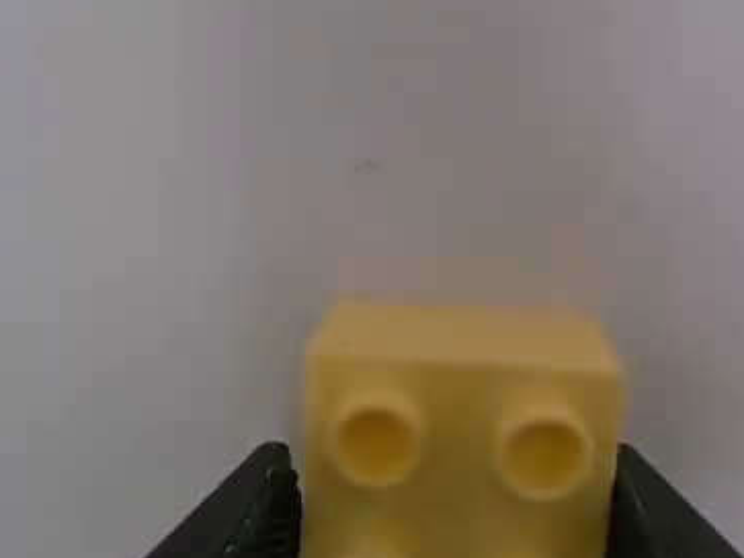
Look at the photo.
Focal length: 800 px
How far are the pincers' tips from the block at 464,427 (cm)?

About 2.0 cm from the block at 464,427.

